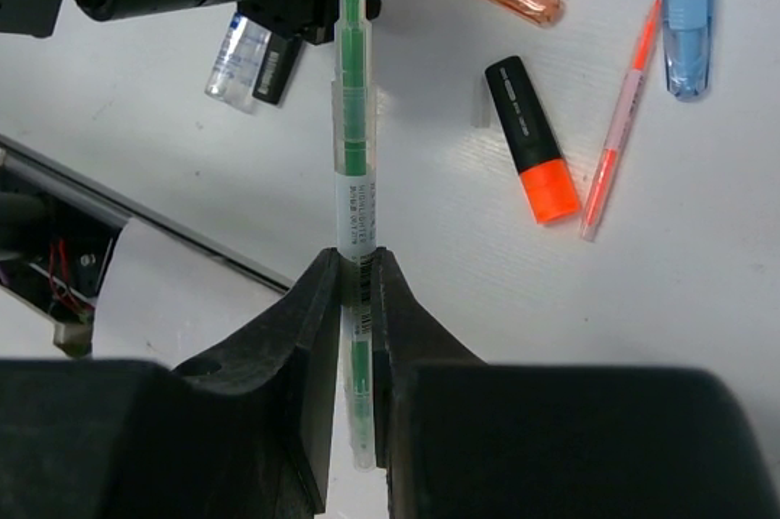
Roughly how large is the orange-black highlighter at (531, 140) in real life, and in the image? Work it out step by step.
Real size ≈ 10.4 cm
Edges: (502, 61), (560, 219)
Size in the image = √((560 - 502)² + (219 - 61)²) = 168 px
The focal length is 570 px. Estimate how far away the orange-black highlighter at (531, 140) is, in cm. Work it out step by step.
Distance from the camera = focal length × real size / size in the image = 570 × 10.4 / 168 = 35.3 cm
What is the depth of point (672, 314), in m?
0.31
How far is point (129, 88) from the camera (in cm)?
51.7
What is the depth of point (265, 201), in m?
0.44
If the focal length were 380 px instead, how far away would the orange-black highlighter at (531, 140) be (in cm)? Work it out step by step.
Distance from the camera = focal length × real size / size in the image = 380 × 10.4 / 168 = 23.5 cm
